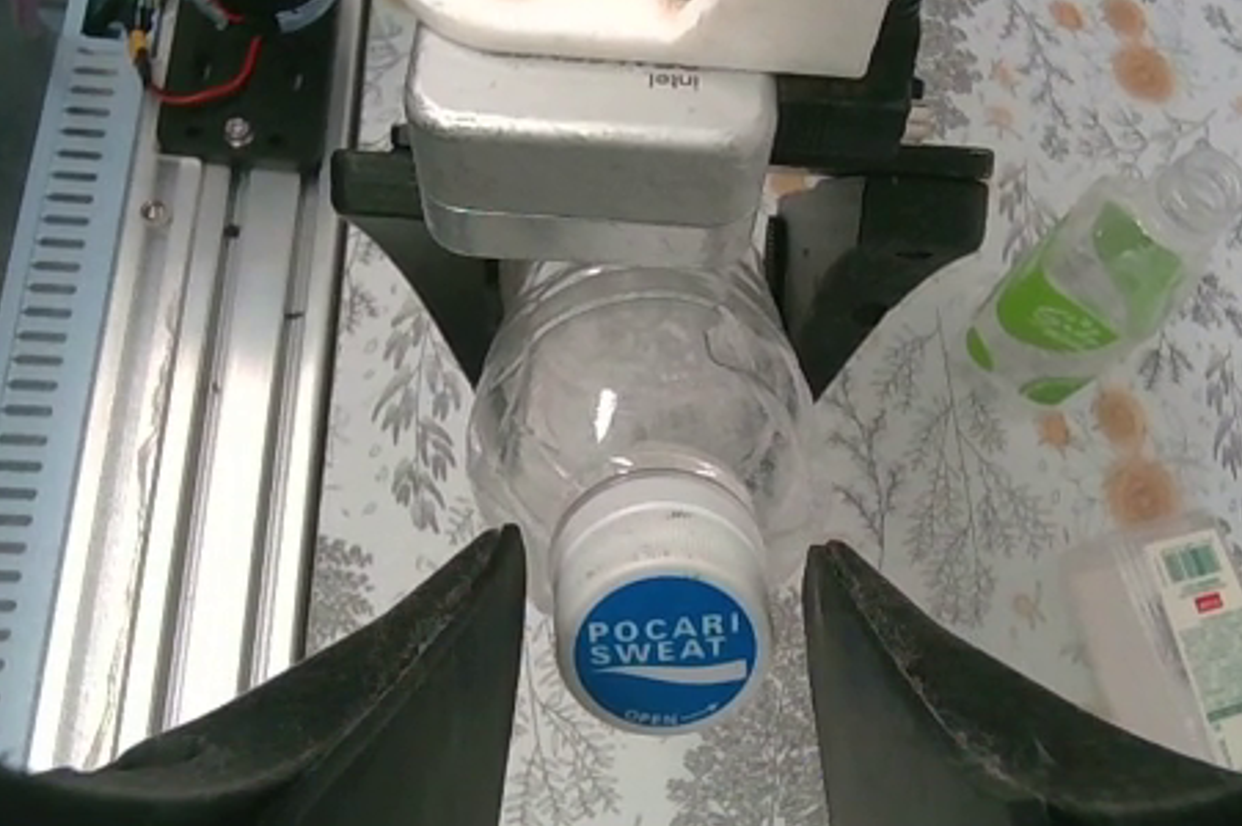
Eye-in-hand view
**With a close-up lens at one fixed working distance, which of the white cap seen at column 659, row 552 or the small green bottle seen at column 1100, row 282 would take less scanning to image completely?**
the white cap

**Which side of the photo is the small green bottle seen at column 1100, row 282 on, right or left?**
right

**If you set aside whichever of the small green bottle seen at column 1100, row 282 and the white cap seen at column 659, row 552 is farther from the camera, is the small green bottle seen at column 1100, row 282 what remains?**
no

**After rotating the image 180 degrees, does the white cap seen at column 659, row 552 appear to the left of the small green bottle seen at column 1100, row 282?**
no

**If the robot must push one through a tight opening, which is the safer choice, the white cap seen at column 659, row 552 or the small green bottle seen at column 1100, row 282?**
the white cap

